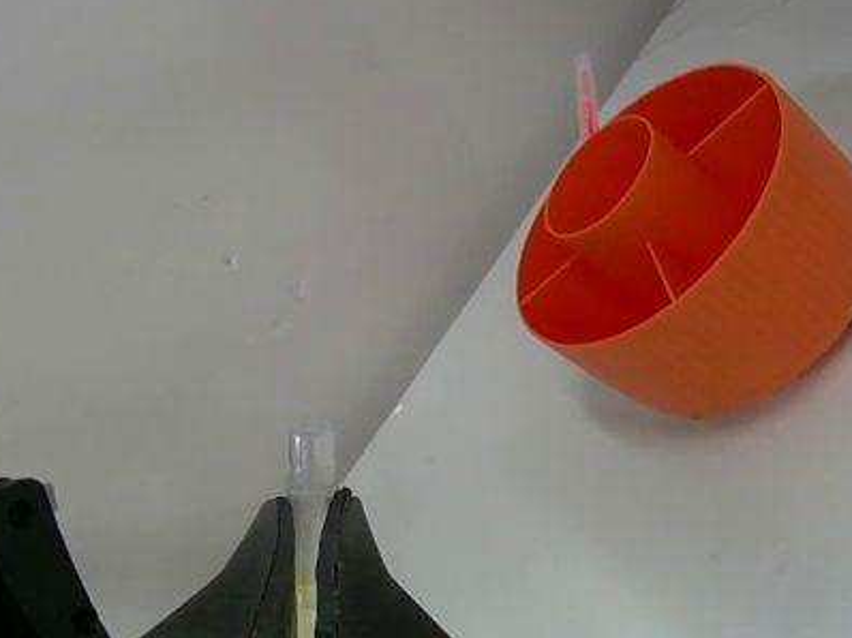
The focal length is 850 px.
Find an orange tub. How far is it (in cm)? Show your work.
Location: (698, 245)
Opposite edges: (593, 138), (802, 370)
Span in pixels = √((802 - 593)² + (370 - 138)²) = 312 px
Actual span ≈ 13.8 cm
Distance = focal length · actual span / span in pixels = 850 · 13.8 / 312 = 37.6 cm
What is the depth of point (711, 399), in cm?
37.3
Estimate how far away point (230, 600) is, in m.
0.096
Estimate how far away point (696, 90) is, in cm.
39.3
